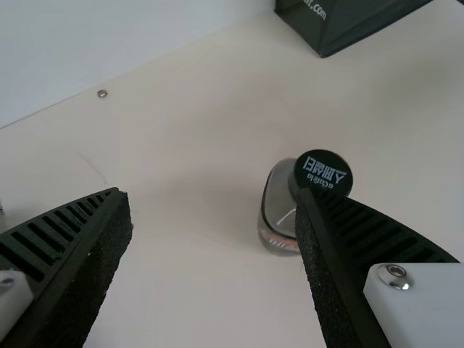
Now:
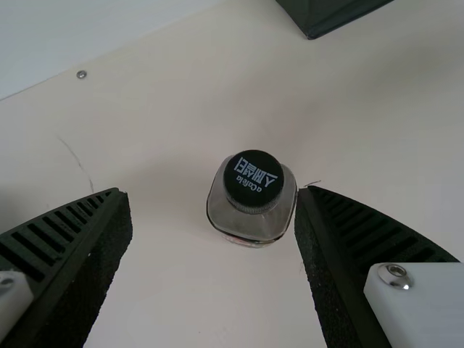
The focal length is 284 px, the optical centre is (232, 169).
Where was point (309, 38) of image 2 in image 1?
[322, 56]
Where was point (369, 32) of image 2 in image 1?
[376, 50]
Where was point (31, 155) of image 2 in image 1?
[52, 173]
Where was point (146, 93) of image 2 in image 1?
[168, 110]
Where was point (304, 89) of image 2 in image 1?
[322, 103]
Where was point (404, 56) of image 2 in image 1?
[411, 71]
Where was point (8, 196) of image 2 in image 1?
[28, 216]
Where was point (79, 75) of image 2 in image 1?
[100, 94]
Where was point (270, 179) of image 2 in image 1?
[339, 175]
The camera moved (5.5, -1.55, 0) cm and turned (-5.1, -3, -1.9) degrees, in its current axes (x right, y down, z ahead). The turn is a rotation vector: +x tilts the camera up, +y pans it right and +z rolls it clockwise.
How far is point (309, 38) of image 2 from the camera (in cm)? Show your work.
Match in image 1: (322, 56)
Lens distortion: small
Without the rotation = (322, 56) rotated by (5.1, 3, 1.9) degrees = (347, 27)
Disparity in x = 347 - 309 = 38 px
Pixels from centre = 347 - 232 = 115 px
Depth = (focal length × move right - pixels from centre × move ahead) / disparity = (284 × 5.5 - 115 × 0) / 38 = (1562 - 0) / 38 = 1562 / 38 = 41.1 cm
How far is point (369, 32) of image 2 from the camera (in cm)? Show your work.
Match in image 1: (376, 50)
Lens distortion: small
Without the rotation = (376, 50) rotated by (5.1, 3, 1.9) degrees = (407, 20)
Disparity in x = 407 - 369 = 38 px
Pixels from centre = 407 - 232 = 175 px
Depth = (focal length × move right - pixels from centre × move ahead) / disparity = (284 × 5.5 - 175 × 0) / 38 = (1562 - 0) / 38 = 1562 / 38 = 41.1 cm
